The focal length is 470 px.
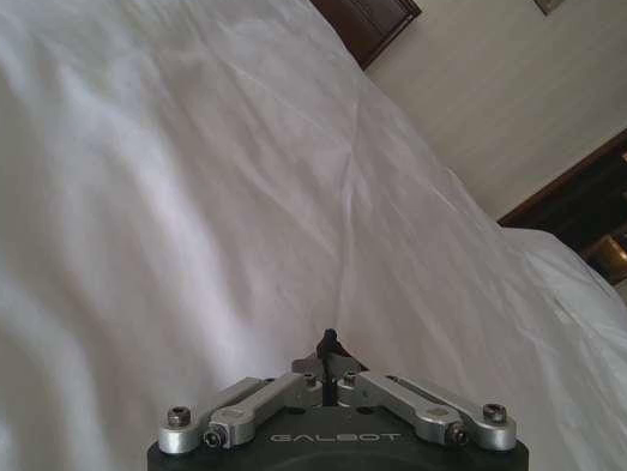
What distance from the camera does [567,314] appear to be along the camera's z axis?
1.18 m

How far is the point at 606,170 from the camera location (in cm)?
318.5

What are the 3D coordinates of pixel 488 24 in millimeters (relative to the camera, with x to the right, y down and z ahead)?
(1056, -1274, 2951)

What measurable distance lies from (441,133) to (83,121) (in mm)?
3241

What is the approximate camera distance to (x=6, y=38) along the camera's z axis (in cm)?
24.6

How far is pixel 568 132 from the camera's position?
321.8 centimetres

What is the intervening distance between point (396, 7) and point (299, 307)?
259.6 centimetres

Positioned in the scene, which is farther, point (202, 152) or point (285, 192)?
point (285, 192)

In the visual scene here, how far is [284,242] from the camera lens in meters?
0.31

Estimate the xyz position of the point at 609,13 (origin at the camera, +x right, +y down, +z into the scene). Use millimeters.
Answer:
(1732, -1297, 2885)

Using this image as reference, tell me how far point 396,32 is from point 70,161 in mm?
2628

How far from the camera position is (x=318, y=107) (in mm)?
616

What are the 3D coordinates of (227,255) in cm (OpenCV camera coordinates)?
(-4.7, 1.1, 25.8)

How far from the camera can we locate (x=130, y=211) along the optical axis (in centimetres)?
23.4

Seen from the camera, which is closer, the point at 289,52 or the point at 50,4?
the point at 50,4

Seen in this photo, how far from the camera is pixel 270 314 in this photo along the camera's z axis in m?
0.25

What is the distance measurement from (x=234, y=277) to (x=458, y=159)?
332.3cm

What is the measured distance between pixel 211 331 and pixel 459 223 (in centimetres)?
69.4

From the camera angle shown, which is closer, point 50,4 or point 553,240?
point 50,4

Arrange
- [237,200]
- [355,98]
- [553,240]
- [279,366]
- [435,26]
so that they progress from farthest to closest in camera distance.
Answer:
[435,26], [553,240], [355,98], [237,200], [279,366]

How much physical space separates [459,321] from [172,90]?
355mm

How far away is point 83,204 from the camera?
0.21 meters

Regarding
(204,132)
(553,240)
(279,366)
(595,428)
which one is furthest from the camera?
(553,240)
